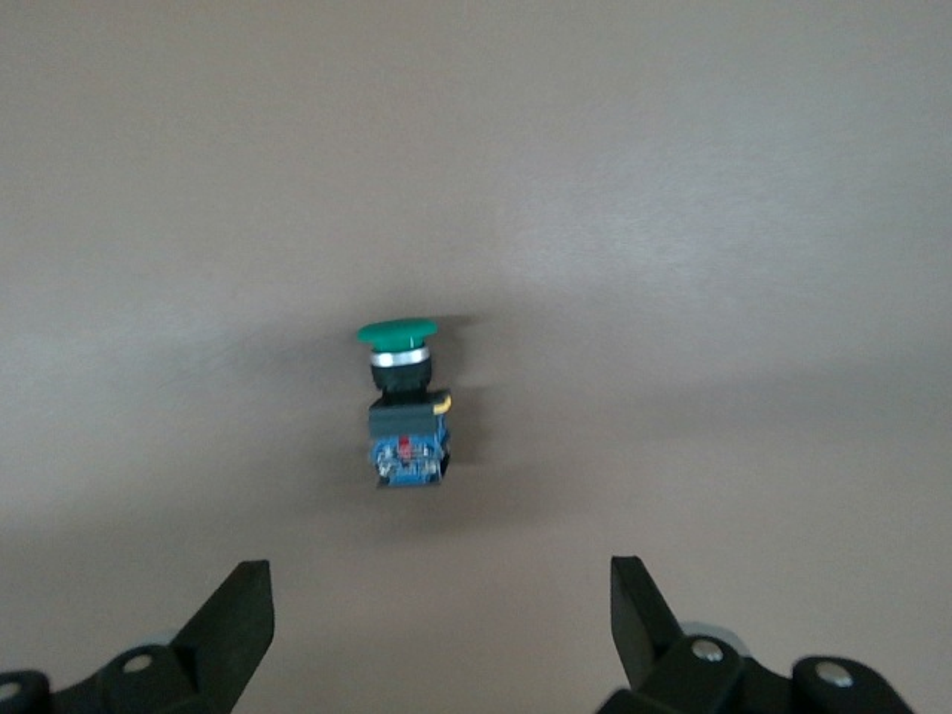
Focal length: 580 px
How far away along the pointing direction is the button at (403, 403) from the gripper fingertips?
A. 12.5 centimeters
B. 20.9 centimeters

A.

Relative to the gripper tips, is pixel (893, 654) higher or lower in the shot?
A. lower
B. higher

A.

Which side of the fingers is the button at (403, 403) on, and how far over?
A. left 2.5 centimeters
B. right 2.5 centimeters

A.

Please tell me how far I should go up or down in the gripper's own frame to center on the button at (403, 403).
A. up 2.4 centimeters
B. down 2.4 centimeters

A.

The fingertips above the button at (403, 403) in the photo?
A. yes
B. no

B.

